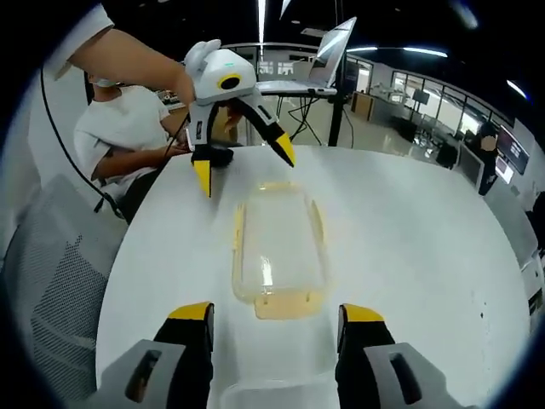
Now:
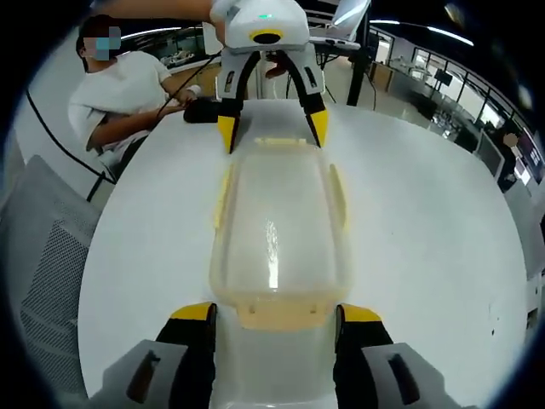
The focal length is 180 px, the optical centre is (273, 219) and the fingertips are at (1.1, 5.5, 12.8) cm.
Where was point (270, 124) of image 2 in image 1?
[261, 168]
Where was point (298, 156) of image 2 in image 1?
[287, 194]
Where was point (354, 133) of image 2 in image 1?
[332, 170]
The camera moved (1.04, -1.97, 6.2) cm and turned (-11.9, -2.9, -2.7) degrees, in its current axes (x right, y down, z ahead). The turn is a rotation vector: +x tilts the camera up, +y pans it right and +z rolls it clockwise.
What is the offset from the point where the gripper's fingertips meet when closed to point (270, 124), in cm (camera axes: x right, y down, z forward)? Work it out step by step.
Match in image 1: (261, 168)
Lens distortion: small
Corrected for the turn = (261, 168) rotated by (11.9, 2.9, 2.7) degrees = (273, 124)
Shift in x = 273 - 270 = 3 px, too small to triangulate
Depth ≈ 25.3 cm
Right of the camera ≈ -0.4 cm
Down from the camera ≈ -14.8 cm
From the fingertips = (right, down, depth) - fingertips = (-0.4, -14.8, 25.3) - (1.1, 5.5, 12.8) = (-1.5, -20.3, 12.5) cm
Between the fingers? no
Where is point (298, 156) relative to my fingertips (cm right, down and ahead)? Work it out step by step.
Match in image 1: (287, 194)
Lens distortion: small
Corrected for the turn = (287, 194) rotated by (11.9, 2.9, 2.7) degrees = (299, 155)
Shift in x = 299 - 298 = 1 px, too small to triangulate
Depth ≈ 20.9 cm
Right of the camera ≈ 3.1 cm
Down from the camera ≈ -7.7 cm
From the fingertips = (right, down, depth) - fingertips = (3.1, -7.7, 20.9) - (1.1, 5.5, 12.8) = (2.0, -13.2, 8.1) cm
Between the fingers? no
